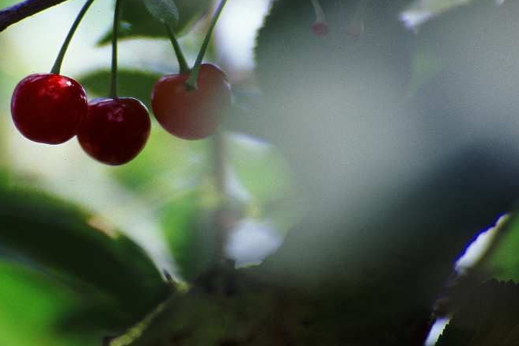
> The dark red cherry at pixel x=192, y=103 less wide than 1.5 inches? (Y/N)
Y.
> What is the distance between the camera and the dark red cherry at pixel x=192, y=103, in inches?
11.0 inches.
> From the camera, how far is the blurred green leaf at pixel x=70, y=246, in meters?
0.363 meters.
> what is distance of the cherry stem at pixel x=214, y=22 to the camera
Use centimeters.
26.4 centimeters.
